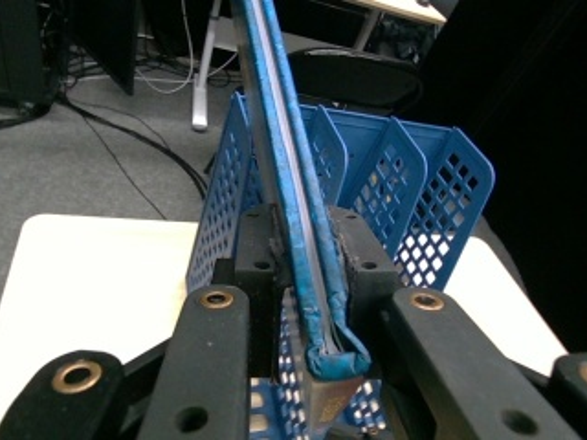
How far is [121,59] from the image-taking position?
1606 millimetres

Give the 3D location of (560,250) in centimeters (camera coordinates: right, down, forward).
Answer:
(88.4, 10.1, 138.1)

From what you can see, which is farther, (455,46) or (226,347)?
(455,46)

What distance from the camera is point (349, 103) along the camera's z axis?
105.6 centimetres

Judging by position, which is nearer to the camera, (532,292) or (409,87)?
(409,87)

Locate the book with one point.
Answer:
(281, 138)

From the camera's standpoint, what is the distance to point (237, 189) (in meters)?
0.320

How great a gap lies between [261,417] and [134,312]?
0.187 metres

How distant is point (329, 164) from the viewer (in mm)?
353

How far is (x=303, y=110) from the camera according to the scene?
1.236ft

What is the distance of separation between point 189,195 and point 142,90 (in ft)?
2.422

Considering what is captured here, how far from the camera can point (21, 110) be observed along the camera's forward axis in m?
1.489

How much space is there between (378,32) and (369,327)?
2.389m

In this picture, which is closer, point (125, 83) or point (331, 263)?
point (331, 263)

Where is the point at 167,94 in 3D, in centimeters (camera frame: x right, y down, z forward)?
(-63.0, -62.9, 195.0)

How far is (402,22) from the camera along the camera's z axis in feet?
7.084

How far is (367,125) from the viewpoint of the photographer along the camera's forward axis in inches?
16.21

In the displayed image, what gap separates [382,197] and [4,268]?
1122 mm
